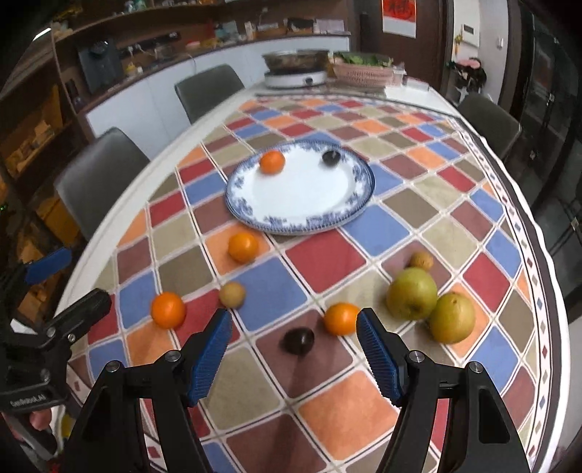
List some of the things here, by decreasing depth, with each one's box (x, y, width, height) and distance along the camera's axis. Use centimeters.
1. gray chair: [175, 64, 69, 60], 71.5 cm
2. white electric stove: [265, 70, 62, 19], 62.2 cm
3. metal pan: [262, 50, 66, 24], 60.4 cm
4. pink woven basket: [333, 63, 71, 24], 55.8 cm
5. orange fruit: [259, 150, 27, 25], 32.4 cm
6. blue and white plate: [225, 140, 150, 95], 30.4 cm
7. orange fruit: [228, 231, 31, 33], 23.7 cm
8. small brown round fruit: [219, 281, 27, 28], 20.8 cm
9. small brown round fruit: [408, 251, 26, 20], 20.6 cm
10. orange fruit: [151, 292, 35, 37], 19.4 cm
11. orange fruit: [323, 303, 37, 33], 18.1 cm
12. green pear: [386, 267, 52, 53], 16.9 cm
13. small brown round fruit: [428, 292, 47, 52], 15.1 cm

